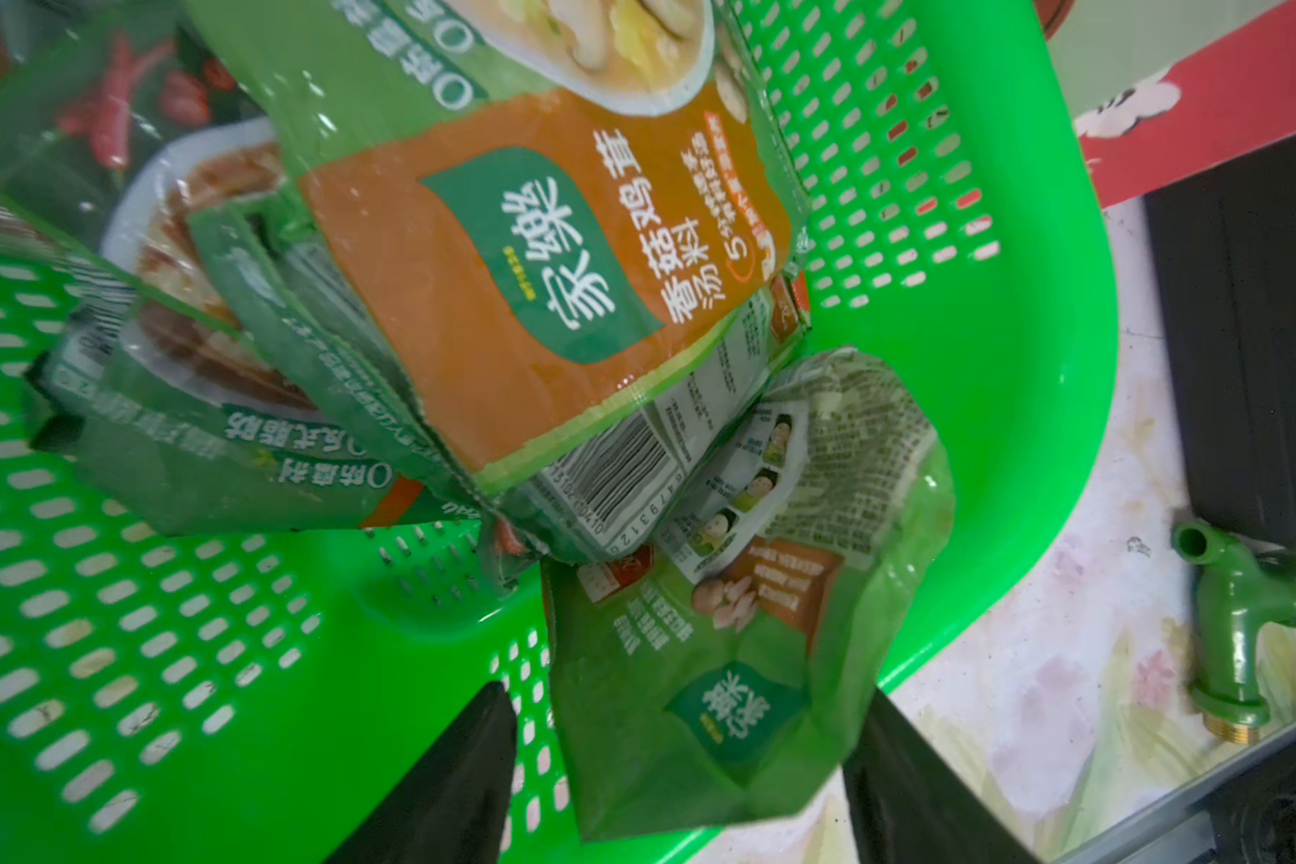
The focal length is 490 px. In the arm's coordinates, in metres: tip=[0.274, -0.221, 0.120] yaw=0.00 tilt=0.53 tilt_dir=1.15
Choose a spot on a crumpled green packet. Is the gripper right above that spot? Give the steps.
Crumpled green packet: pixel (745, 609)
Going straight down, the gripper lands at: (677, 706)
Gap right in the image ~ 0.017 m
Gap up in the image ~ 0.013 m
Image right, in the arm's axes = (cos(yaw), sin(yaw)) = (cos(0.00), sin(0.00)) = (1.000, 0.000)
Image up, in the arm's axes = (-sin(yaw), cos(yaw)) = (0.000, 1.000)
Move = gap right * image right + gap up * image up = 0.017 * (1.000, 0.000) + 0.013 * (0.000, 1.000) = (0.017, 0.013) m
Goal = tip + move = (0.274, -0.221) + (0.017, 0.013) = (0.291, -0.208) m
Distance to move = sqrt(0.017**2 + 0.013**2) = 0.021 m
Lined up (within 0.02 m)? 0.021 >= 0.02, so no
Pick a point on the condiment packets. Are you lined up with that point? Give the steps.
Condiment packets: pixel (546, 305)
Going straight down, the gripper lands at: (677, 706)
Gap right in the image ~ -0.025 m
Gap up in the image ~ 0.075 m
Image right, in the arm's axes = (cos(yaw), sin(yaw)) = (cos(0.00), sin(0.00)) = (1.000, 0.000)
Image up, in the arm's axes = (-sin(yaw), cos(yaw)) = (0.000, 1.000)
Move = gap right * image right + gap up * image up = -0.025 * (1.000, 0.000) + 0.075 * (0.000, 1.000) = (-0.025, 0.075) m
Goal = tip + move = (0.274, -0.221) + (-0.025, 0.075) = (0.249, -0.146) m
Distance to move = sqrt((-0.025)**2 + 0.075**2) = 0.079 m
Lined up (within 0.02 m)? 0.079 >= 0.02, so no
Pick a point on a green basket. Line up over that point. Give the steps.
Green basket: pixel (1010, 380)
Going straight down, the gripper lands at: (677, 706)
Gap right in the image ~ 0.097 m
Gap up in the image ~ 0.063 m
Image right, in the arm's axes = (cos(yaw), sin(yaw)) = (cos(0.00), sin(0.00)) = (1.000, 0.000)
Image up, in the arm's axes = (-sin(yaw), cos(yaw)) = (0.000, 1.000)
Move = gap right * image right + gap up * image up = 0.097 * (1.000, 0.000) + 0.063 * (0.000, 1.000) = (0.097, 0.063) m
Goal = tip + move = (0.274, -0.221) + (0.097, 0.063) = (0.371, -0.158) m
Distance to move = sqrt(0.097**2 + 0.063**2) = 0.116 m
Lined up before moving (within 0.02 m)? 0.116 >= 0.02, so no
